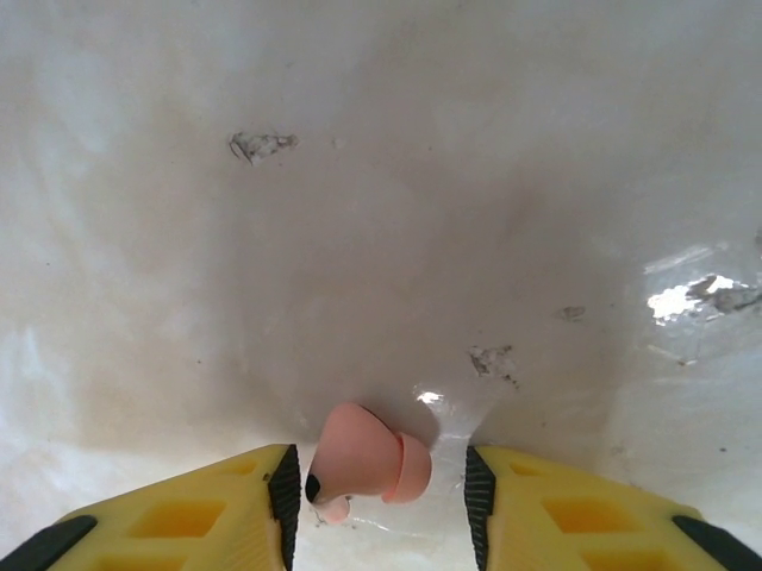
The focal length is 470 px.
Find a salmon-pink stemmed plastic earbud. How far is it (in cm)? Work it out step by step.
Pixel: (361, 458)
Edge pixels: (317, 447), (408, 501)
Apparent size = sqrt((408 - 317)**2 + (501 - 447)**2) = 106 px
True size ~ 2.0 cm
Depth = focal length * true size / apparent size = 470 * 2.0 / 106 = 8.9 cm
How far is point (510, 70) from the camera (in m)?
0.06
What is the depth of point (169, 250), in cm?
8.9
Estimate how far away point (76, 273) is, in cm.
9.7
